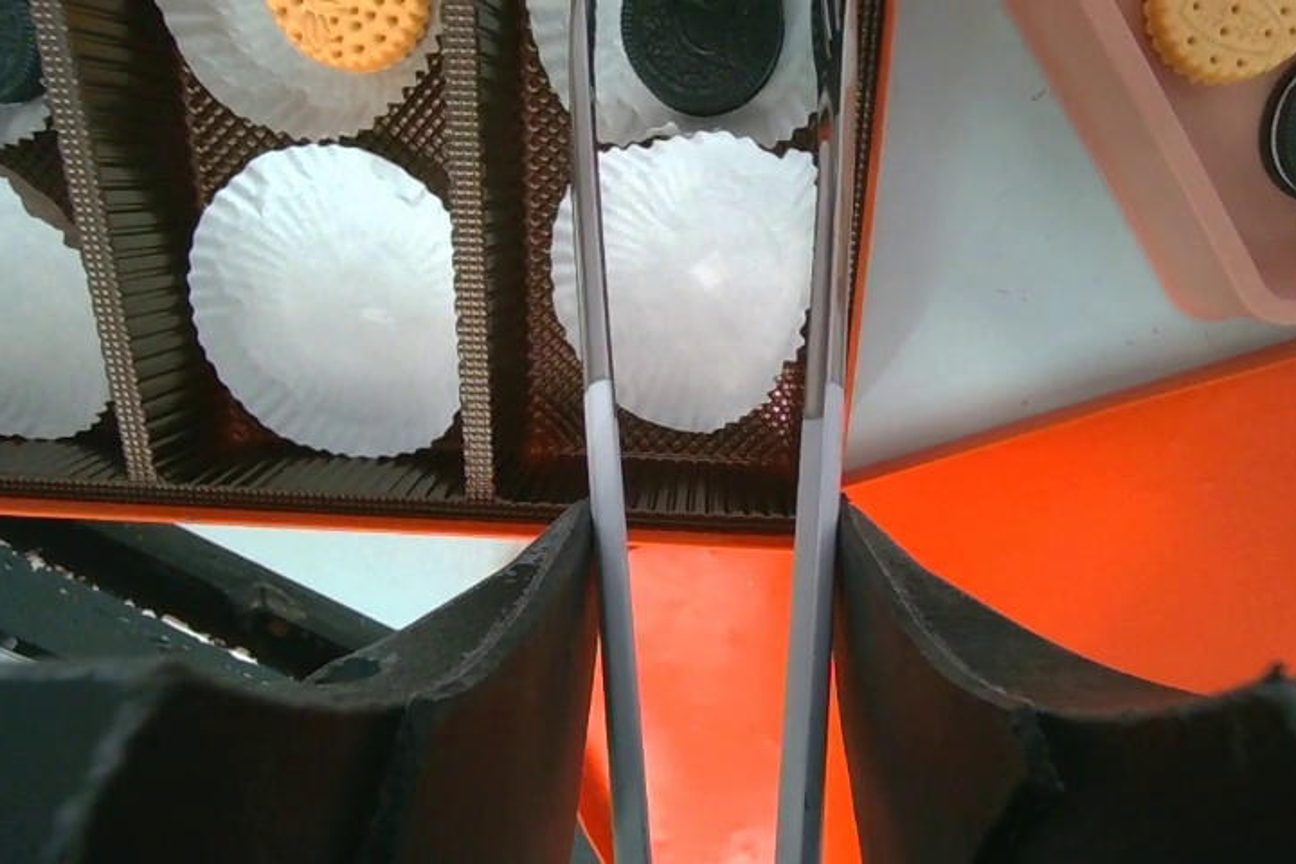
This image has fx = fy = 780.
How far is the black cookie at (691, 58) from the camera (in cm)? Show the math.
Physical size ≈ 4.3 cm
Opposite edges: (629, 58), (776, 58)
Apparent size = 776 - 629 = 147 px
Depth = focal length * physical size / apparent size = 780 * 4.3 / 147 = 22.8 cm
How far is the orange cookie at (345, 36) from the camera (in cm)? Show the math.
Physical size ≈ 3.9 cm
Opposite edges: (288, 36), (422, 36)
Apparent size = 422 - 288 = 134 px
Depth = focal length * physical size / apparent size = 780 * 3.9 / 134 = 22.7 cm
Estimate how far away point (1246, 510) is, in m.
0.282
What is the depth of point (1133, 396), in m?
0.263
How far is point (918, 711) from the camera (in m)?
0.082
